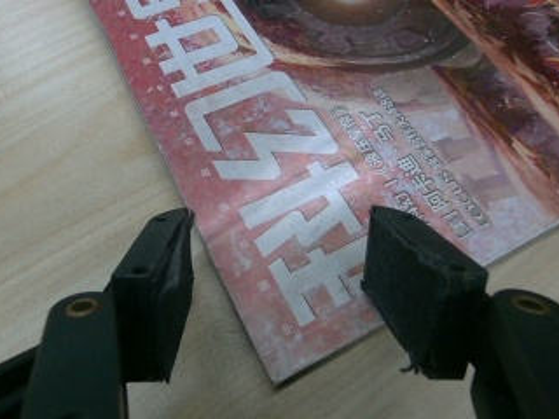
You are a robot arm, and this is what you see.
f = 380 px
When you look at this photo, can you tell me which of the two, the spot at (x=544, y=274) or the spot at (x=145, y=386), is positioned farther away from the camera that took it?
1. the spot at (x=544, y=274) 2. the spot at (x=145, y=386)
1
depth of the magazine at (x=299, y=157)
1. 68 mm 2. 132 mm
2
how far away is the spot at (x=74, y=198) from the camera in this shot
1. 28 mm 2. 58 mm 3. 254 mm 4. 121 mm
4
